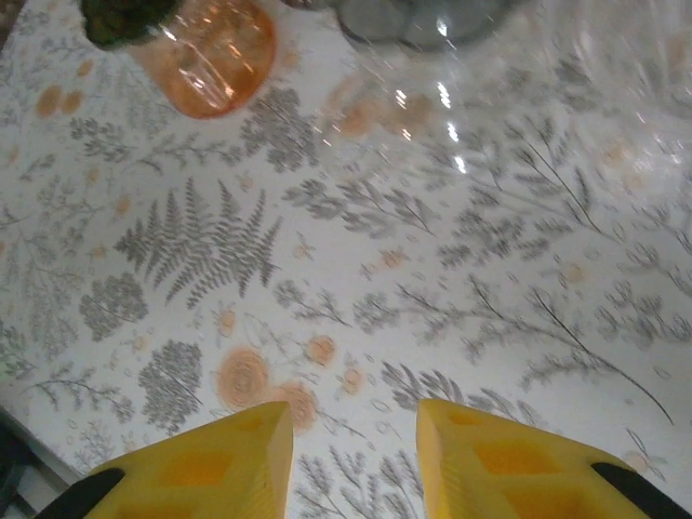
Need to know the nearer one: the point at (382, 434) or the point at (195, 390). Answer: the point at (382, 434)
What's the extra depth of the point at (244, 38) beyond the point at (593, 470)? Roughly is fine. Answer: 284 millimetres
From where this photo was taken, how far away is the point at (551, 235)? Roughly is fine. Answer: 223 millimetres
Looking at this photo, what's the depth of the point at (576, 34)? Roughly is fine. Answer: 245 millimetres
